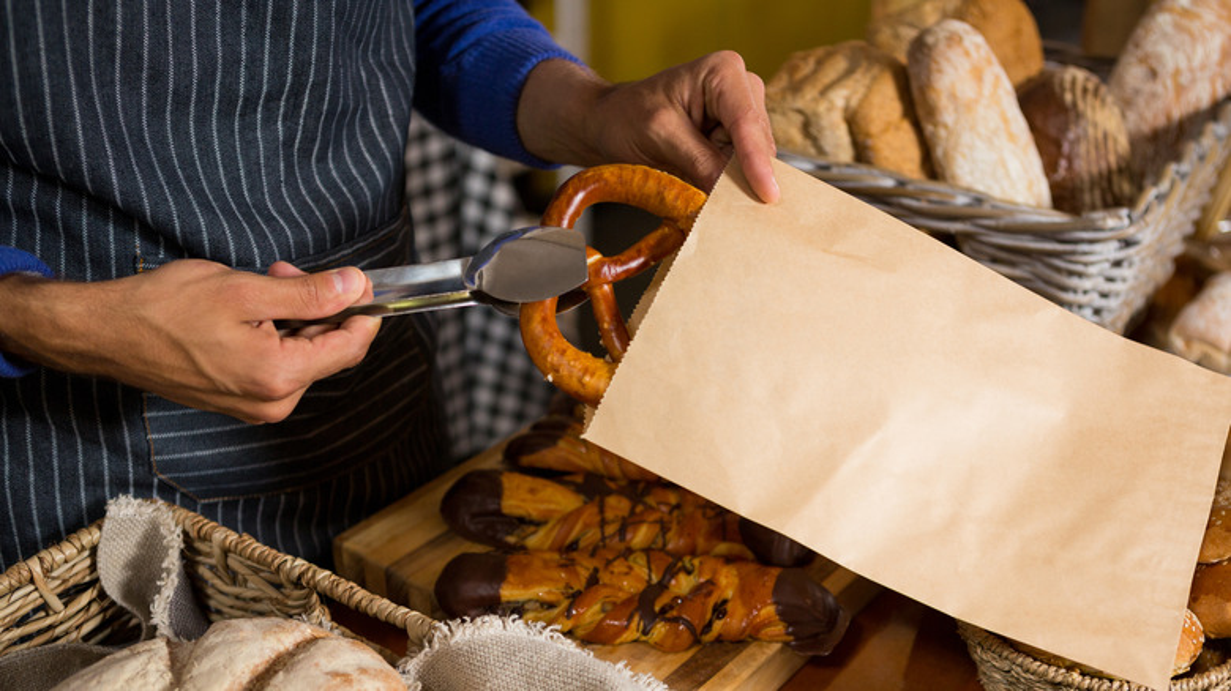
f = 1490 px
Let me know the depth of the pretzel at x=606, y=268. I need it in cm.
I'd say 79.3 centimetres.
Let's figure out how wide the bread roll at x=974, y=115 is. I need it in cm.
7.2 centimetres or so.
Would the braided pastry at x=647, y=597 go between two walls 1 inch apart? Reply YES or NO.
NO
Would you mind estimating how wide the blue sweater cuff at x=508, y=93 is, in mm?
Looks like 86 millimetres.
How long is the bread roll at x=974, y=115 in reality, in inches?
It's about 5.6 inches long.
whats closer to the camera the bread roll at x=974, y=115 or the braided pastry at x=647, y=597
the braided pastry
